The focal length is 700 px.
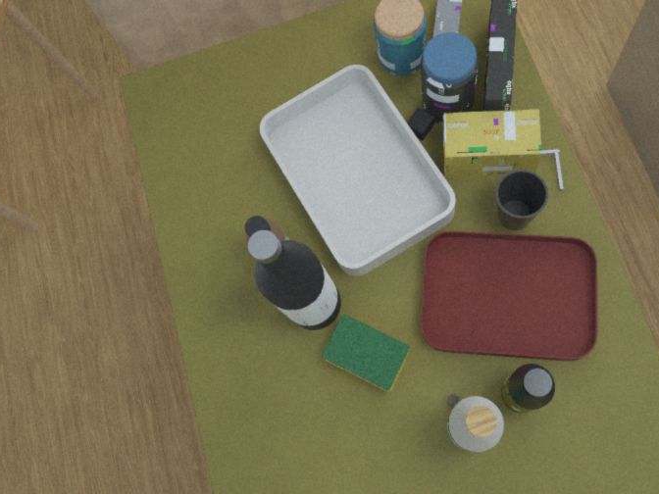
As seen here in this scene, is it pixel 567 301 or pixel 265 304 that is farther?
pixel 265 304

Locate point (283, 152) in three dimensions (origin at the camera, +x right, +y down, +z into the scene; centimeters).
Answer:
(-6.8, -14.1, 104.9)

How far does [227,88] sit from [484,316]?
0.525 m

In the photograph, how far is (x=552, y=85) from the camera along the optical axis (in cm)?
173.4

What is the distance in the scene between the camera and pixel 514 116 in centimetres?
93.9

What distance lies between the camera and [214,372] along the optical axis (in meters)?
0.978

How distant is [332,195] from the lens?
3.344 feet

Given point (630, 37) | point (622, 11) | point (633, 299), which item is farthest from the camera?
point (622, 11)

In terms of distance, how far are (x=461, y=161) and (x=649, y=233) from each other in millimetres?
863

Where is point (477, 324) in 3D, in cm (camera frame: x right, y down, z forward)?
(19.8, 10.5, 93.8)

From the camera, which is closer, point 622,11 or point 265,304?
point 265,304

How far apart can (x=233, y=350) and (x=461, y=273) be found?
1.091 feet

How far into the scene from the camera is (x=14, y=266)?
181.9 cm

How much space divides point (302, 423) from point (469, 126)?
0.458 m

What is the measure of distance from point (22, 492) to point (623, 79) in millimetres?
1692

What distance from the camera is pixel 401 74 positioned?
1.046 meters

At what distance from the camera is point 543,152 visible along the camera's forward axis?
985 mm

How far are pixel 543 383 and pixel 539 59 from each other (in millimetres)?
1218

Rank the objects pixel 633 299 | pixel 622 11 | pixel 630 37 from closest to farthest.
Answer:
1. pixel 633 299
2. pixel 630 37
3. pixel 622 11

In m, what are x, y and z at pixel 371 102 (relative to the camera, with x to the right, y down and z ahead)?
(0.062, -0.217, 1.051)

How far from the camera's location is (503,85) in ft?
3.068

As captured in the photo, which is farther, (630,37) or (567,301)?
(630,37)

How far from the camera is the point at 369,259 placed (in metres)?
0.943
